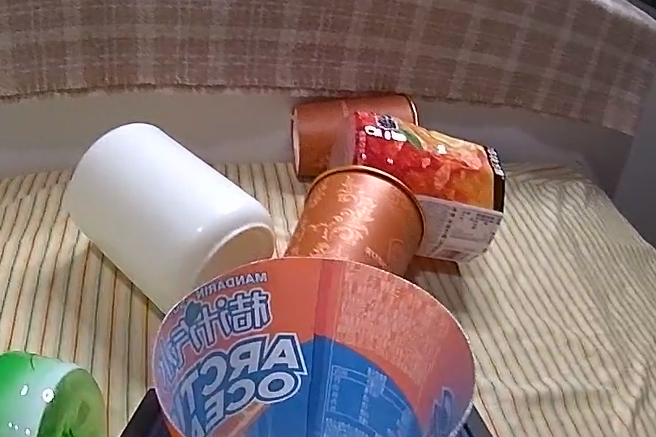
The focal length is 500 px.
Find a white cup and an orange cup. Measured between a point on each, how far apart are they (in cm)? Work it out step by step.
White cup: at (172, 225), depth ~ 21.4 cm
Orange cup: at (357, 214), depth ~ 24.3 cm
Offset across the image ~ 8.4 cm
Depth offset = 24.3 - 21.4 = 2.9 cm
Total distance = sqrt(offset across the image**2 + depth offset**2) = sqrt(8.4**2 + 2.9**2) = 8.9 cm
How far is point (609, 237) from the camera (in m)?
0.382
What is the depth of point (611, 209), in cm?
43.1
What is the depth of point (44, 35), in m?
0.262
